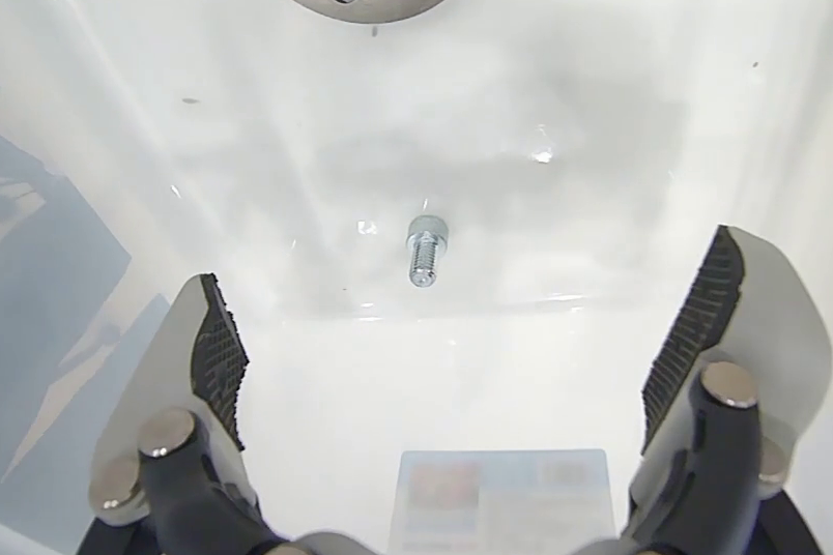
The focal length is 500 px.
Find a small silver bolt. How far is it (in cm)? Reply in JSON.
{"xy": [421, 261], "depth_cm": 15.5}
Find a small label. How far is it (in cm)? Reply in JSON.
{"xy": [501, 496], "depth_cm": 13.9}
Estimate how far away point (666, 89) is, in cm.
12.0
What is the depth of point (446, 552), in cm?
13.0
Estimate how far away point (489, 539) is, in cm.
13.1
